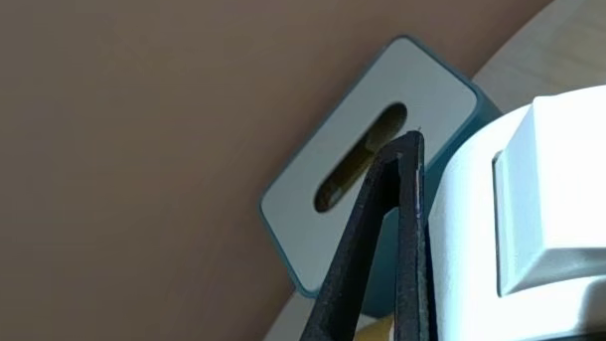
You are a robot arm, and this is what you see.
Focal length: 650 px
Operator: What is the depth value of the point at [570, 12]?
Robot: The camera is 49.0 cm from the point at [570, 12].
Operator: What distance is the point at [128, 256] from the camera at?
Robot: It's about 47.6 cm away.
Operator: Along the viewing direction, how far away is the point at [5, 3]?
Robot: I'd estimate 37.4 cm.
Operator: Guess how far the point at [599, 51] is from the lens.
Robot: Looks like 45.4 cm.
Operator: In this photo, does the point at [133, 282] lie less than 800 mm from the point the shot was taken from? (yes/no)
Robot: Yes
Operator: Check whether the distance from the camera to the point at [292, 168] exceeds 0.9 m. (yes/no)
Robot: No
